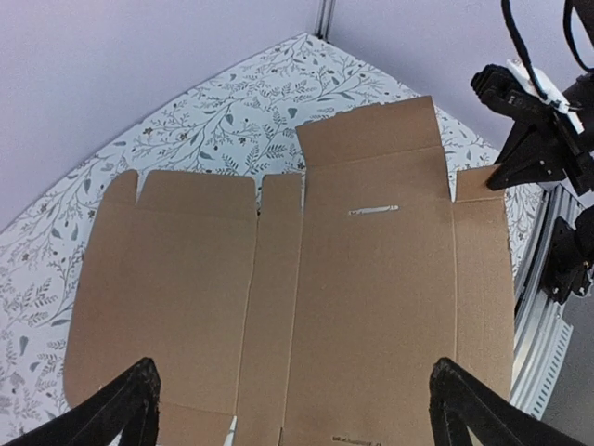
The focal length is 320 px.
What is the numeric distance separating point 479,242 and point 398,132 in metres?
0.15

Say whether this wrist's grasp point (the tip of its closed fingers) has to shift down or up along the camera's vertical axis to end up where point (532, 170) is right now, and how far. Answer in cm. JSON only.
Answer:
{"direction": "up", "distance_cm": 9.6}

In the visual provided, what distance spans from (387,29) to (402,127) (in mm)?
494

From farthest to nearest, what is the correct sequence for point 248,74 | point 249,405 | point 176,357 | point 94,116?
point 248,74 > point 94,116 > point 176,357 > point 249,405

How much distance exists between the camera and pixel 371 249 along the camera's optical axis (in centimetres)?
33.7

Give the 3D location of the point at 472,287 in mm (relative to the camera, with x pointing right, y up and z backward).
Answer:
(173, -67, -268)

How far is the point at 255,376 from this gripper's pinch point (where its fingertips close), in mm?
276

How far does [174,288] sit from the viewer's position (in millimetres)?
383

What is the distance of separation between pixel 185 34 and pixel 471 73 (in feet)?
1.98

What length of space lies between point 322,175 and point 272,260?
0.409 ft

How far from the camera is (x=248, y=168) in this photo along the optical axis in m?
0.50

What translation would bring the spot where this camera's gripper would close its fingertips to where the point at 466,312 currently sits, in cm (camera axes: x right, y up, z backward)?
(16.5, -3.8, -17.1)

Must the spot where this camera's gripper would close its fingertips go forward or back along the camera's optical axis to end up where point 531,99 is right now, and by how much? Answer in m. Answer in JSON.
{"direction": "forward", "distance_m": 0.067}

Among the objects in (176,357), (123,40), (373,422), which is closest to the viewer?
(373,422)

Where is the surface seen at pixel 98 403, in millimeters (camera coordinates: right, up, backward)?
(-50, -47, -61)

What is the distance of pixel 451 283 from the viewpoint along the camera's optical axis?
281mm

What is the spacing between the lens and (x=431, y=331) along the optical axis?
275mm

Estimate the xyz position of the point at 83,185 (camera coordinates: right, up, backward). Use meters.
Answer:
(-0.361, 0.057, -0.460)

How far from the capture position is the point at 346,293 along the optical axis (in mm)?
333

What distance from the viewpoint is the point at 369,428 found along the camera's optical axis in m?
0.26

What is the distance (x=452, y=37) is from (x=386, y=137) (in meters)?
0.44

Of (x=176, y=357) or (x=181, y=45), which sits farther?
(x=181, y=45)

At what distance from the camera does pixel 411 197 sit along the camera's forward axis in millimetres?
330

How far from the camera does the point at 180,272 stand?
392mm

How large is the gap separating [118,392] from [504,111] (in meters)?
0.25

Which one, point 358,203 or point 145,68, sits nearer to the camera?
point 358,203

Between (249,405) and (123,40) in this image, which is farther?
(123,40)
